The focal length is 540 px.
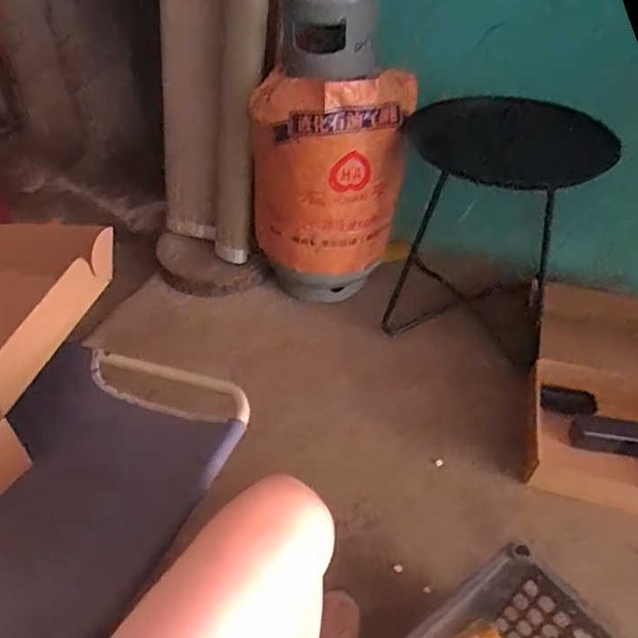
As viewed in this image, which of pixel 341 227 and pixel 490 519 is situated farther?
pixel 341 227

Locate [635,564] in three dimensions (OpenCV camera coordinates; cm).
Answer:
(52.7, 41.1, 93.4)

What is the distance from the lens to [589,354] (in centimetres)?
144.9

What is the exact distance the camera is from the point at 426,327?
1.303 meters

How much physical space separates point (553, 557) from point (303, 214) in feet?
2.648

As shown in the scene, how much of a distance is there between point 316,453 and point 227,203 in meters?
0.718

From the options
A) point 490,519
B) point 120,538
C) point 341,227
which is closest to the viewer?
point 120,538

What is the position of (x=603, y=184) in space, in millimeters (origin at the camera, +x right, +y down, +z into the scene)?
(686, -325, 1383)

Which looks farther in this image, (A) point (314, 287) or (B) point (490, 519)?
(A) point (314, 287)

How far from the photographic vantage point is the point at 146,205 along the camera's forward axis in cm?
204.6

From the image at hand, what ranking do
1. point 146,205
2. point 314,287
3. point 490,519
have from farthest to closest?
point 146,205 → point 314,287 → point 490,519

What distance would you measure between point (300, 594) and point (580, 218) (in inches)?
49.85

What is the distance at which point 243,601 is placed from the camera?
1.363 feet

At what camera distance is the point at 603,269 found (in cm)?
144.6

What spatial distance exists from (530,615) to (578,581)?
0.788 feet

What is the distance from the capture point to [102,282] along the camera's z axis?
79.2cm

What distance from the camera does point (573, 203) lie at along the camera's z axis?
141.9 cm

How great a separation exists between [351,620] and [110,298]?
3.223ft

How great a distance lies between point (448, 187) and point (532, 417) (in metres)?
0.572

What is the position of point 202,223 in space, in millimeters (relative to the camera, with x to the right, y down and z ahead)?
(-324, -265, 1497)

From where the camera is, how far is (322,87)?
106.3 cm

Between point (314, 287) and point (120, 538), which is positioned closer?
point (120, 538)

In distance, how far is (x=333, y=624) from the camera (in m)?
0.813
